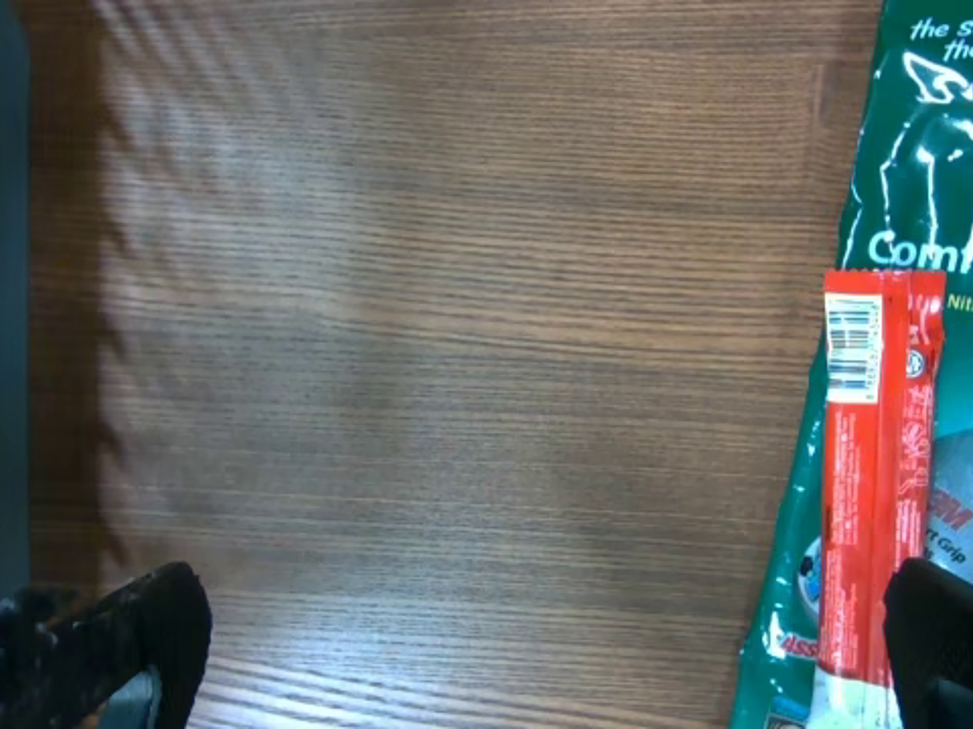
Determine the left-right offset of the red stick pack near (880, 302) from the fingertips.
Right by 9.6 cm
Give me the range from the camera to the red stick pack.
Approximately 19.1 cm
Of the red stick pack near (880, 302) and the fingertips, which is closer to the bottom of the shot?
The fingertips
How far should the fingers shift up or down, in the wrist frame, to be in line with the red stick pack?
Up by 0.5 cm
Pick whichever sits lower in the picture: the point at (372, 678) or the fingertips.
The point at (372, 678)
